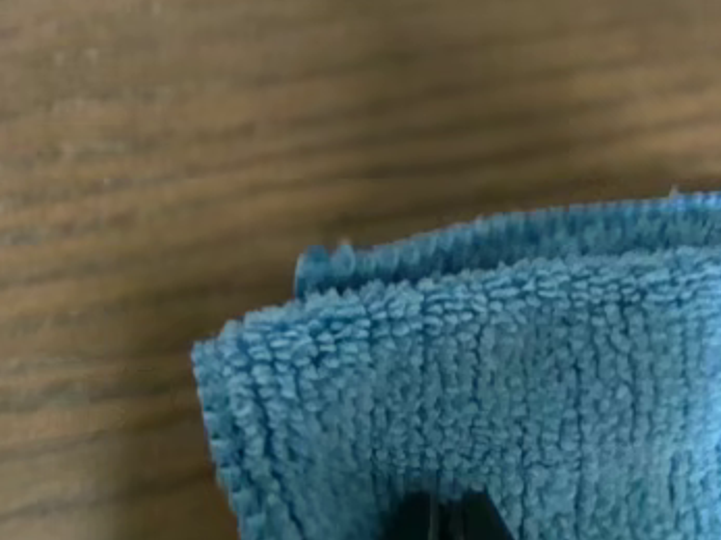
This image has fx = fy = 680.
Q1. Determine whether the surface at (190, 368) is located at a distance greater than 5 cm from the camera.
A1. yes

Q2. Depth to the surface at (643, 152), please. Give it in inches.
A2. about 4.3 in

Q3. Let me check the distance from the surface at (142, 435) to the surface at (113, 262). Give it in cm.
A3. about 2.6 cm

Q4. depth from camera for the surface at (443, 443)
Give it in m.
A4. about 0.092 m

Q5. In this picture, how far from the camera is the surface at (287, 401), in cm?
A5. about 9.1 cm

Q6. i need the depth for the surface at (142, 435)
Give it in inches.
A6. about 4.0 in

